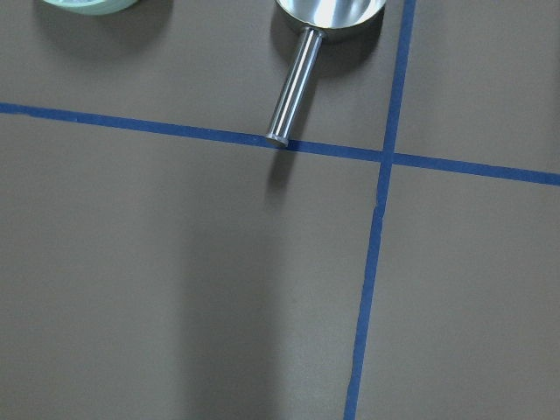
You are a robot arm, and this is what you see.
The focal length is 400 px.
Q1. Range to the spot at pixel 422,164?
A1. 35.3cm.

Q2. Please report the distance between the lens and the spot at pixel 411,232.
A2. 35.4cm.

Q3. please estimate depth for the spot at pixel 167,265
A3. 37.2cm.

